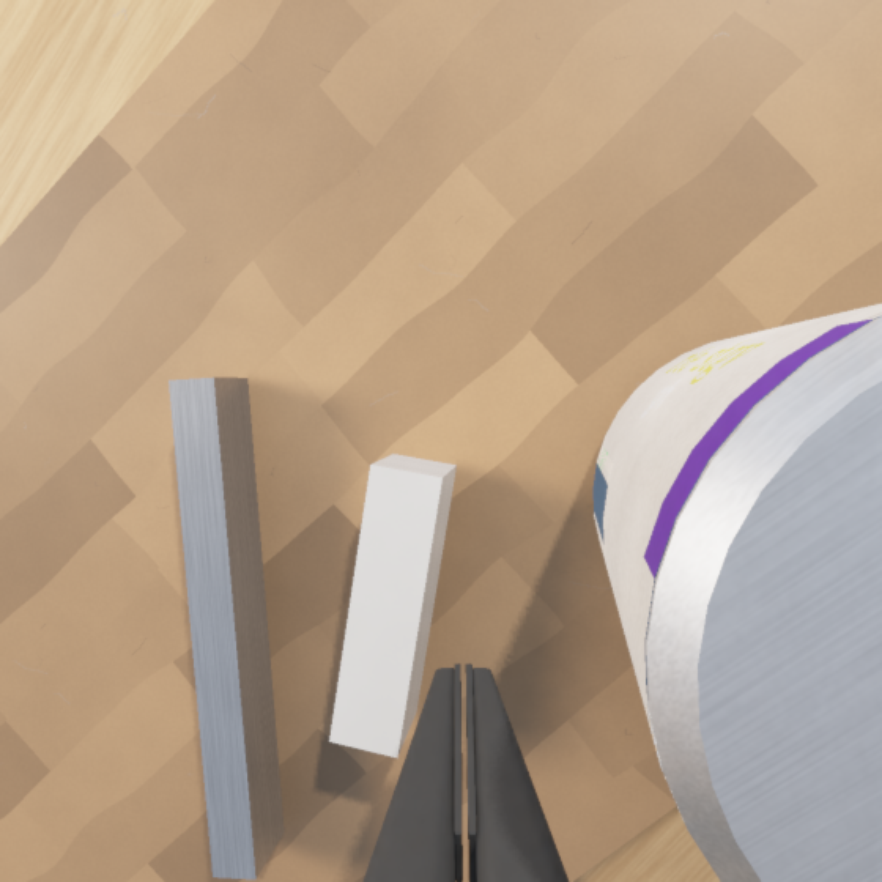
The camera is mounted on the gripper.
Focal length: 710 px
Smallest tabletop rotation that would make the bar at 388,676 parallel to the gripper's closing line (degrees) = 80 degrees
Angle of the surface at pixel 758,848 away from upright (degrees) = 90 degrees
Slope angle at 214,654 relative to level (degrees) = 0 degrees
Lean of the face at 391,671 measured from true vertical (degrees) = 90 degrees
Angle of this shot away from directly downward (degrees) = 10 degrees
